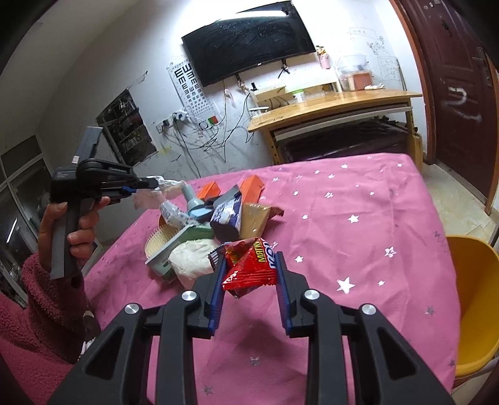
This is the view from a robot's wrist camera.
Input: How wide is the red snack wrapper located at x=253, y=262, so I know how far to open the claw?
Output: About 0.027 m.
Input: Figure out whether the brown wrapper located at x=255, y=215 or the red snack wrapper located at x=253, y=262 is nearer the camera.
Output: The red snack wrapper.
